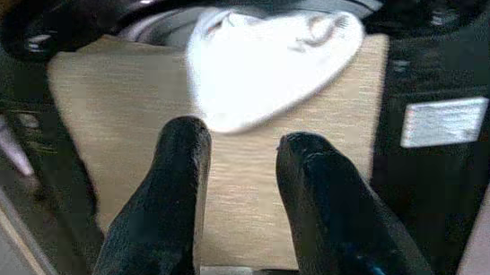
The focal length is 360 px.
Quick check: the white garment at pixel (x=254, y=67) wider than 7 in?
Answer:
nope
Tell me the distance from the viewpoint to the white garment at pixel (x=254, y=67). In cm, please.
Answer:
Around 32.0 cm.
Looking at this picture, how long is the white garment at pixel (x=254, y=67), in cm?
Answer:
Around 13.7 cm long.
